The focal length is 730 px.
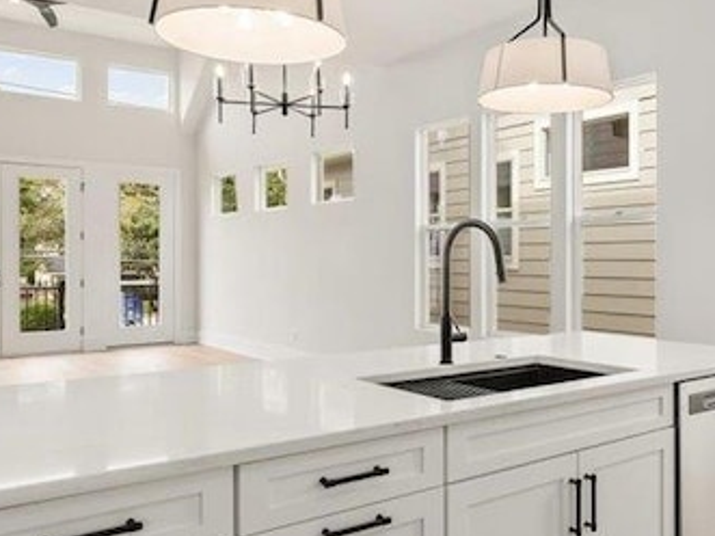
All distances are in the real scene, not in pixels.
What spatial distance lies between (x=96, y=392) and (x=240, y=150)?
24.9ft

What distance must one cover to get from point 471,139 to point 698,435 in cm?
392

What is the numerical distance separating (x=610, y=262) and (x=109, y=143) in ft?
23.6

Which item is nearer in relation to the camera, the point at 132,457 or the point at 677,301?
the point at 132,457

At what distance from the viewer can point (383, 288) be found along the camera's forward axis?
269 inches

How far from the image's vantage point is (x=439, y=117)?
615 centimetres

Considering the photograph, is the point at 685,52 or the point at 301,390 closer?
the point at 301,390

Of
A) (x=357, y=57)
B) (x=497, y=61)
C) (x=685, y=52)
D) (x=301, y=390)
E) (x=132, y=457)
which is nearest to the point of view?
(x=132, y=457)

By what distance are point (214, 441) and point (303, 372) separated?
31.2 inches

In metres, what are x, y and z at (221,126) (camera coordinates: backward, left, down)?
(-9.69, 1.72, -1.83)

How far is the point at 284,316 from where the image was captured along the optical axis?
841cm

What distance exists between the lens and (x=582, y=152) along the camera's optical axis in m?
4.90

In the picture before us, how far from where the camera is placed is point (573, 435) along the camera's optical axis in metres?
1.89

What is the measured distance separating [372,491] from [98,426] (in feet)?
1.92

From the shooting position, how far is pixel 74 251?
9581 mm

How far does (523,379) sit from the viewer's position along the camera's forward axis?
2.44 m

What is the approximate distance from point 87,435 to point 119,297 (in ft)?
28.8

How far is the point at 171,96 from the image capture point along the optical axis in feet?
34.0

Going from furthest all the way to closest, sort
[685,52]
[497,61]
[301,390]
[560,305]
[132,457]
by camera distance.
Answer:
1. [560,305]
2. [685,52]
3. [497,61]
4. [301,390]
5. [132,457]

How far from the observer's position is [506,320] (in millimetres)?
5703

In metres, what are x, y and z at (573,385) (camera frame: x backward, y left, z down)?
(-1.93, -0.59, 0.32)

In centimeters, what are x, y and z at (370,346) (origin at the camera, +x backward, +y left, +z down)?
(-690, -14, 75)

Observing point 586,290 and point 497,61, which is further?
point 586,290
